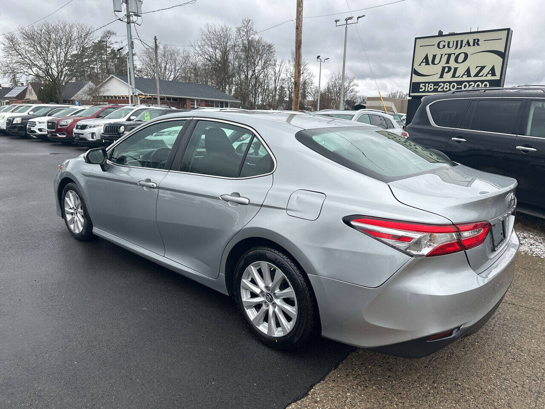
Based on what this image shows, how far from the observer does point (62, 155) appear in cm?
1334

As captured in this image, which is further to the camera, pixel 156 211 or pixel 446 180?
pixel 156 211

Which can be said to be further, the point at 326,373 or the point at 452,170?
the point at 452,170

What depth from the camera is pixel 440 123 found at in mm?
6258

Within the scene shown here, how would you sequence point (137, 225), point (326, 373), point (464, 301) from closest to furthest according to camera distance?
point (464, 301)
point (326, 373)
point (137, 225)

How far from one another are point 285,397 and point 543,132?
16.1 ft

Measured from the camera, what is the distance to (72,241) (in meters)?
4.73

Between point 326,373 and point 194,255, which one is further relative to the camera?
point 194,255

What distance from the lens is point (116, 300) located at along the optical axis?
11.0ft

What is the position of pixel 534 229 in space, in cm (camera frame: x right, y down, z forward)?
(378, 36, 566)

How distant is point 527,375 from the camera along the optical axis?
2.53 metres

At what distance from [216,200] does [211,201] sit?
0.18ft

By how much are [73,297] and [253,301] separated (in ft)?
5.56

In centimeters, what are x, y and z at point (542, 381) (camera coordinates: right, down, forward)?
(170, 111, 248)

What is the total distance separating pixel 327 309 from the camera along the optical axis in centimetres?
234

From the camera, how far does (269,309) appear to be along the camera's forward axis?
8.83ft

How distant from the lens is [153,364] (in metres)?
2.55

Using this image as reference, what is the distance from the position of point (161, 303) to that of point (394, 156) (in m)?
2.24

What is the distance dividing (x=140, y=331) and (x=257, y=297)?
0.94 m

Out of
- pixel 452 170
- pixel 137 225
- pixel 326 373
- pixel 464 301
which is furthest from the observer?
pixel 137 225

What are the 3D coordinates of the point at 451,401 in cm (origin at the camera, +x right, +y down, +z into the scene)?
(104, 114, 229)

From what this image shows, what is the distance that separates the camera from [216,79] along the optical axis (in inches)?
2502

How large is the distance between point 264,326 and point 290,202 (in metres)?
0.93
